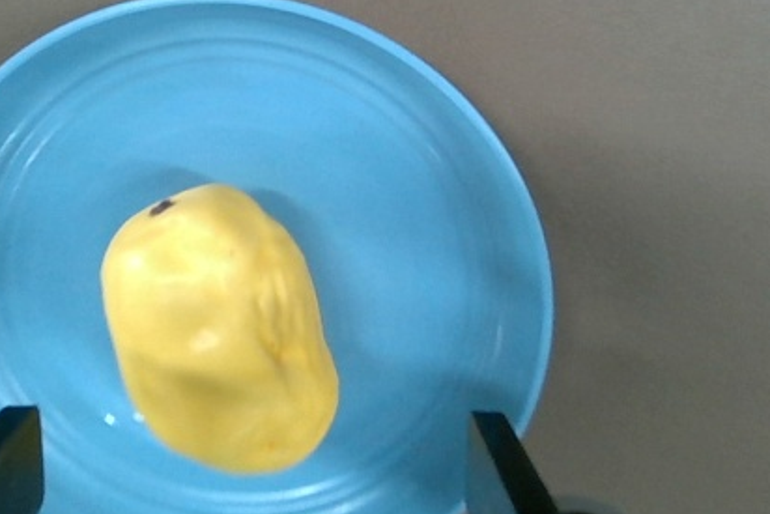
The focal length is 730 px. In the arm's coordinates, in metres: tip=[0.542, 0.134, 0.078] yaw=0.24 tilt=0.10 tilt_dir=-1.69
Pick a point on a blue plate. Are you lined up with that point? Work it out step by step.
Blue plate: at (157, 96)
Spot straight below the gripper: (271, 364)
Offset right in the image ≈ -0.036 m
Offset up in the image ≈ 0.067 m
Image right, in the arm's axes = (cos(yaw), sin(yaw)) = (cos(0.24), sin(0.24)) = (0.971, 0.238)
Image up, in the arm's axes = (-sin(yaw), cos(yaw)) = (-0.238, 0.971)
Move = offset right * image right + offset up * image up = -0.036 * (0.971, 0.238) + 0.067 * (-0.238, 0.971) = (-0.051, 0.056) m
Target = tip + move = (0.542, 0.134) + (-0.051, 0.056) = (0.491, 0.190) m
Distance to move = sqrt((-0.051)^2 + 0.056^2) = 0.076 m
Lined up (within 0.02 m)? 0.076 >= 0.02, so no
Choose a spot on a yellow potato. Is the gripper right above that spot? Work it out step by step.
Yellow potato: at (206, 283)
Spot straight below the gripper: (271, 364)
Offset right in the image ≈ -0.016 m
Offset up in the image ≈ 0.022 m
Image right, in the arm's axes = (cos(yaw), sin(yaw)) = (cos(0.24), sin(0.24)) = (0.971, 0.238)
Image up, in the arm's axes = (-sin(yaw), cos(yaw)) = (-0.238, 0.971)
Move = offset right * image right + offset up * image up = -0.016 * (0.971, 0.238) + 0.022 * (-0.238, 0.971) = (-0.021, 0.018) m
Target = tip + move = (0.542, 0.134) + (-0.021, 0.018) = (0.521, 0.152) m
Distance to move = sqrt((-0.021)^2 + 0.018^2) = 0.028 m
Lined up (within 0.02 m)? 0.028 >= 0.02, so no
